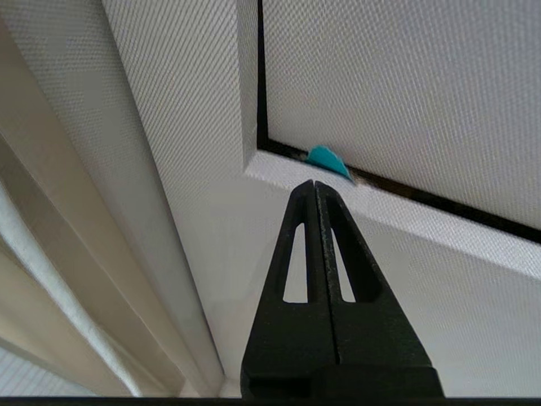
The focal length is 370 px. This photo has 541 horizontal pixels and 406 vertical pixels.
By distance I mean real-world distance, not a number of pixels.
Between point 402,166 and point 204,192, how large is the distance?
0.326 ft

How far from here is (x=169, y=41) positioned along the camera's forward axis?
0.124 m

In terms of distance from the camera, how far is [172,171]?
0.188 m

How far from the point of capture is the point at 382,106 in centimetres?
13.1

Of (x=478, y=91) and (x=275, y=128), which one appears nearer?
(x=478, y=91)

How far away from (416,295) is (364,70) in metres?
0.124

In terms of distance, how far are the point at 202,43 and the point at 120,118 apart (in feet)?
0.213

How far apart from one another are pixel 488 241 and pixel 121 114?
0.550ft

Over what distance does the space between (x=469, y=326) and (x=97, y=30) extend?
0.735 ft

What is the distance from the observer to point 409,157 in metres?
0.145

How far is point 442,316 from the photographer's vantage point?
196 millimetres

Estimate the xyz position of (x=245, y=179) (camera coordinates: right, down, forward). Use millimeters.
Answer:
(-12, -11, 167)

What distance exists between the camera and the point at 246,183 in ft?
0.555

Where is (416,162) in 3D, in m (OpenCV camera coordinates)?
(0.058, -0.017, 0.145)

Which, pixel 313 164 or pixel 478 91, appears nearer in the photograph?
pixel 478 91

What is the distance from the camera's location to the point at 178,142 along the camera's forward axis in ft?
0.539

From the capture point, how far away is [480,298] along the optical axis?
0.170 m

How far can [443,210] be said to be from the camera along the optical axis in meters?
0.155

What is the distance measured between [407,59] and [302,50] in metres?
0.035

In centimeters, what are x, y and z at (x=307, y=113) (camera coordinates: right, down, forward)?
(1.4, -3.6, 14.6)

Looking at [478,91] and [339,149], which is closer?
[478,91]
